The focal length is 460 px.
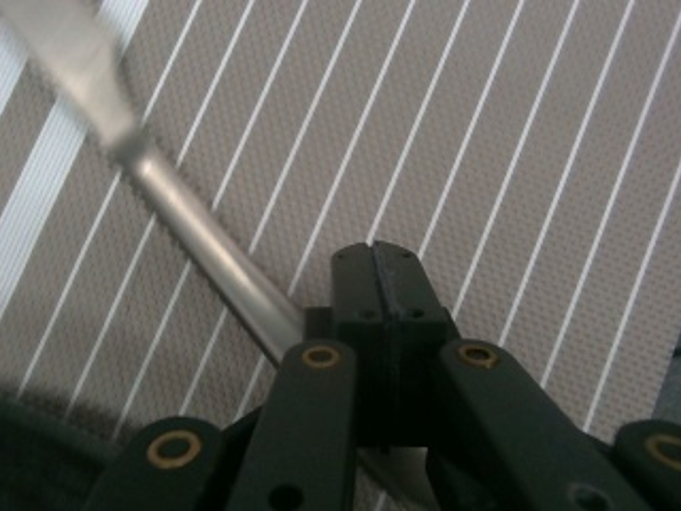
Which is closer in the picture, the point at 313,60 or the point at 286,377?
the point at 286,377

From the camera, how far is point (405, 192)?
11.5 centimetres

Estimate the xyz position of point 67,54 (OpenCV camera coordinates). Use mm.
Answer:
(-70, -52, 116)

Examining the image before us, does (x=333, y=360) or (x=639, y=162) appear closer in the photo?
(x=333, y=360)

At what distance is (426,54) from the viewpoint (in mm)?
118

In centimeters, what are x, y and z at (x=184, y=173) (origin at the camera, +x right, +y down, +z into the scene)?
(-3.9, -2.0, 11.4)

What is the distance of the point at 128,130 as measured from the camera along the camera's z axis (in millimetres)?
114

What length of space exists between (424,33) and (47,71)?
0.097m

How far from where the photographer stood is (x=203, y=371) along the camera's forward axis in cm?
11.1

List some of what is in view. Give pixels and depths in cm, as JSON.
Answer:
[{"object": "knife", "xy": [196, 228], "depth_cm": 11.2}]

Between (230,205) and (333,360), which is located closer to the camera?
(333,360)

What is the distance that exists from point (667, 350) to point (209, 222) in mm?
116

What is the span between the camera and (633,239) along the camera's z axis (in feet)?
0.382

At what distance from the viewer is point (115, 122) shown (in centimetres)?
11.4

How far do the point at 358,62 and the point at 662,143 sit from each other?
8.0 cm

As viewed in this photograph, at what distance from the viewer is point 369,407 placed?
78mm

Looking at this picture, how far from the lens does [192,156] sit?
0.114m

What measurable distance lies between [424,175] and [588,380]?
0.064 metres
